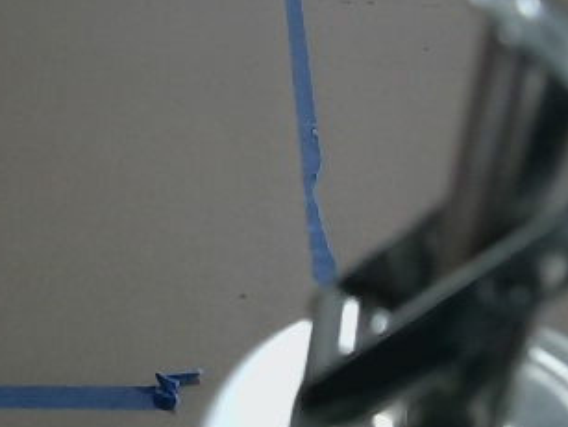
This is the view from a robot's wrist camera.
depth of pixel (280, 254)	35.7 centimeters
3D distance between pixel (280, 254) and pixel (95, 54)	18.9 centimeters
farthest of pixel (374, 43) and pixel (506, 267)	Pixel (374, 43)
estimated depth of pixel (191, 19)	52.2 centimeters
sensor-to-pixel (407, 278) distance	14.2 centimeters
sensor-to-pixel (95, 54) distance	47.8 centimeters
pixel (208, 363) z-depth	30.6 centimeters
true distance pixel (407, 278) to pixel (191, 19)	40.7 centimeters
